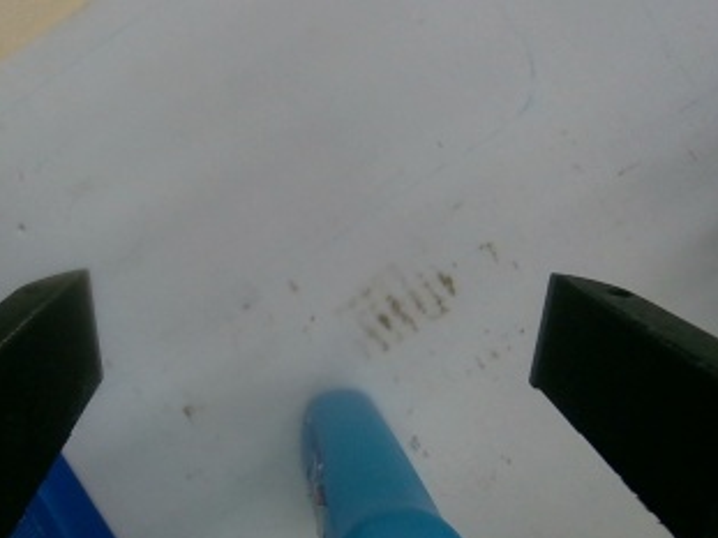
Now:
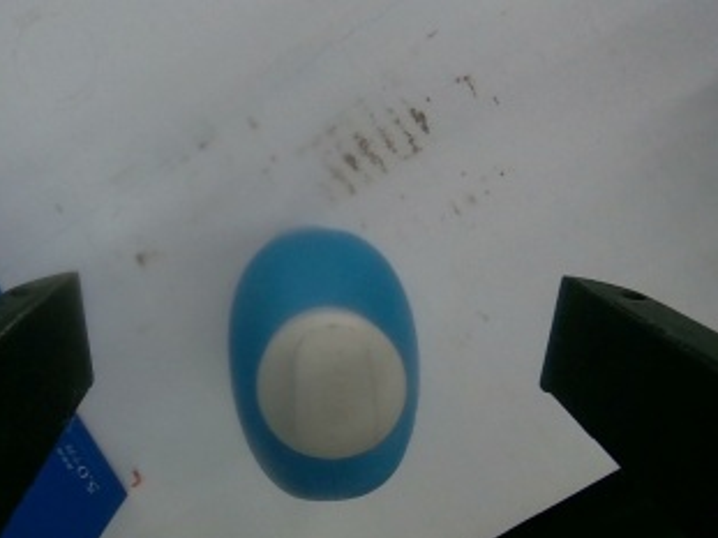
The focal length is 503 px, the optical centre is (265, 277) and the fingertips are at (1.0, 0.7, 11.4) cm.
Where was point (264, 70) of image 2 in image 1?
[303, 238]
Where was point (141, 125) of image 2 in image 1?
[188, 287]
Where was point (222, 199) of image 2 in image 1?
[265, 356]
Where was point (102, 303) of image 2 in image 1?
[151, 453]
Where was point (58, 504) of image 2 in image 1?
out of view
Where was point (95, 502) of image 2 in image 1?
out of view
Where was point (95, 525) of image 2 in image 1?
out of view
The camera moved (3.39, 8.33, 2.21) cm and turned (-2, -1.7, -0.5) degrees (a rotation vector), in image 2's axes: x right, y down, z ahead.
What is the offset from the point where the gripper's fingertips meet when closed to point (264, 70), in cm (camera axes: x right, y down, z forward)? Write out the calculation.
Match in image 1: (303, 238)
Lens distortion: small
Corrected for the turn = (303, 238) rotated by (2, 1.7, 0.5) degrees = (319, 221)
Parallax in y = 221 − 70 = 151 px
Pixels from centre = 221 − 277 = -56 px
Depth = (focal length × move down − pixels from centre × move ahead) ÷ parallax = (503 × 8.33 − (-56) × 2.21) ÷ 151 = (4189.99 − (-123.76)) ÷ 151 = 4313.75 ÷ 151 = 28.6 cm
Right of the camera = (x − centre x) × depth ÷ focal length = (264 − 265) × 28.6 ÷ 503 = -0.1 cm
Down from the camera = (y − centre y) × depth ÷ focal length = (70 − 277) × 28.6 ÷ 503 = -11.8 cm
Offset = (right, down, depth) − fingertips = (-0.1, -11.8, 28.6) − (1.0, 0.7, 11.4) = (-1.1, -12.5, 17.2) cm
Between the fingers? no
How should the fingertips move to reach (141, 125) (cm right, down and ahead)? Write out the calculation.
Match in image 1: (188, 287)
Lens distortion: small
Corrected for the turn = (188, 287) rotated by (2, 1.7, 0.5) degrees = (203, 269)
Parallax in y = 269 − 125 = 144 px
Pixels from centre = 269 − 277 = -8 px
Depth = (focal length × move down − pixels from centre × move ahead) ÷ parallax = (503 × 8.33 − (-8) × 2.21) ÷ 144 = (4189.99 − (-17.68)) ÷ 144 = 4207.67 ÷ 144 = 29.2 cm
Right of the camera = (x − centre x) × depth ÷ focal length = (141 − 265) × 29.2 ÷ 503 = -7.2 cm
Down from the camera = (y − centre y) × depth ÷ focal length = (125 − 277) × 29.2 ÷ 503 = -8.8 cm
Offset = (right, down, depth) − fingertips = (-7.2, -8.8, 29.2) − (1.0, 0.7, 11.4) = (-8.2, -9.5, 17.8) cm
Between the fingers? no
